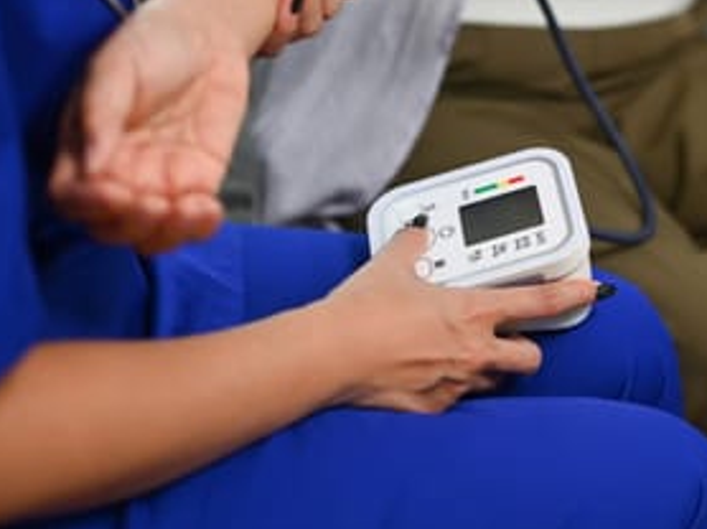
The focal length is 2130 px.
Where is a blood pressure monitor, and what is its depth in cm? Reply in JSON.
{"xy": [494, 225], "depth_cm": 125.3}
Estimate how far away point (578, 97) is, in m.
1.543
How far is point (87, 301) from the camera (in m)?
1.074
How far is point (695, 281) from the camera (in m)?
1.397
